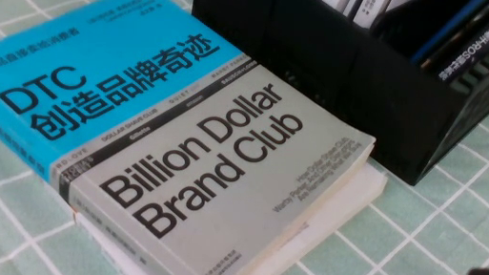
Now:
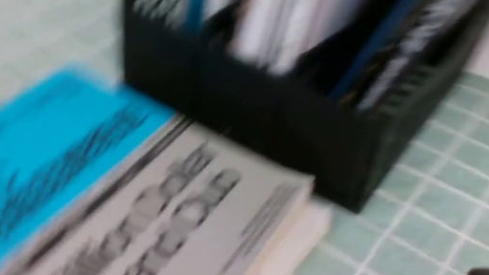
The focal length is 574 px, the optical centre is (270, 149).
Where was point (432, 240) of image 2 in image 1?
[484, 224]
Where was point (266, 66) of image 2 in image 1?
[352, 14]
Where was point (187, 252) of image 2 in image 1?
[244, 184]
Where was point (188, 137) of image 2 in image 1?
[255, 75]
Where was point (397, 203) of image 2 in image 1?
[454, 183]
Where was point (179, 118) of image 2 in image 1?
[247, 57]
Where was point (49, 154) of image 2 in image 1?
[119, 65]
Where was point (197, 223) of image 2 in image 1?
[257, 160]
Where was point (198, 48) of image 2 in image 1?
out of view
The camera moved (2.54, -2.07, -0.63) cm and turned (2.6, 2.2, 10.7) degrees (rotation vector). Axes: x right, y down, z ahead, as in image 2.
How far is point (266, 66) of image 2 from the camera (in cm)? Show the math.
Match in image 1: (352, 14)
Lens distortion: small
With the camera's turn undone = (352, 14) rotated by (-2.6, -2.2, -10.7) degrees = (305, 31)
Shift in x = 305 - 266 = 39 px
Pixels from centre = 305 - 270 = 35 px
Depth = (focal length · move right - pixels from centre · move ahead) / shift = (574 · 2.54 - 35 · (-0.63)) / 39 = (1457.96 - (-22.05)) / 39 = 1480.01 / 39 = 37.9 cm
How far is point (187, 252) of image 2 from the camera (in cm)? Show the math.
Match in image 1: (244, 184)
Lens distortion: small
With the camera's turn undone = (244, 184) rotated by (-2.6, -2.2, -10.7) degrees = (231, 217)
Shift in x = 231 - 187 = 44 px
Pixels from centre = 231 - 270 = -39 px
Depth = (focal length · move right - pixels from centre · move ahead) / shift = (574 · 2.54 - (-39) · (-0.63)) / 44 = (1457.96 - 24.57) / 44 = 1433.39 / 44 = 32.6 cm
